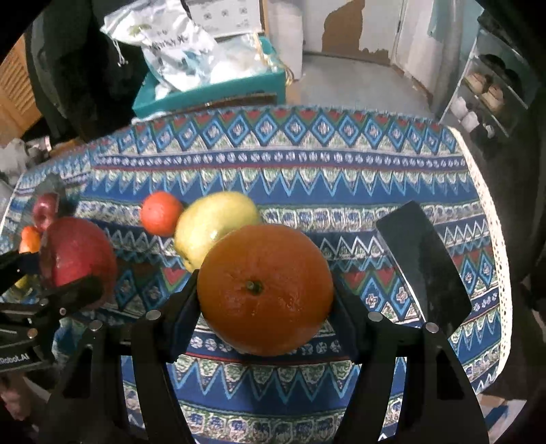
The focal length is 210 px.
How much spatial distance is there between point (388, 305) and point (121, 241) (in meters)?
0.29

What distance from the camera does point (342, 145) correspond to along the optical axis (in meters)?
0.24

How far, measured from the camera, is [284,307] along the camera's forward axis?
73mm

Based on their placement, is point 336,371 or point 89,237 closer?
point 89,237

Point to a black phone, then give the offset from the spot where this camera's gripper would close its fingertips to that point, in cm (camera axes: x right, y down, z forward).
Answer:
[423,263], offset (16.4, 0.7, 4.0)

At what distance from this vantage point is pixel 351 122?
0.787 feet

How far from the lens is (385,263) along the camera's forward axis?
18.6cm

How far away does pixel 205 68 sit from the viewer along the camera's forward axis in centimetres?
37.8

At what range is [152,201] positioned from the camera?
181 millimetres

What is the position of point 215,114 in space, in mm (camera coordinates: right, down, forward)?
(-67, -146, 259)

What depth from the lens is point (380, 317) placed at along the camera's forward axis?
0.07m

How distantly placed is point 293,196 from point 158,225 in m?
0.14

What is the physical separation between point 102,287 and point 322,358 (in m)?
0.18

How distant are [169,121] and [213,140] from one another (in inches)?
3.43

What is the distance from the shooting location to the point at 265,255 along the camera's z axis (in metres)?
0.08

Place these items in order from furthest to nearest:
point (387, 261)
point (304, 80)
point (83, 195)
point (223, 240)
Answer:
1. point (304, 80)
2. point (83, 195)
3. point (387, 261)
4. point (223, 240)

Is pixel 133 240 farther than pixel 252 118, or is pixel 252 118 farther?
pixel 252 118

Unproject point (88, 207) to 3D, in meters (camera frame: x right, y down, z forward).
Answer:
(-0.235, -0.018, 0.209)
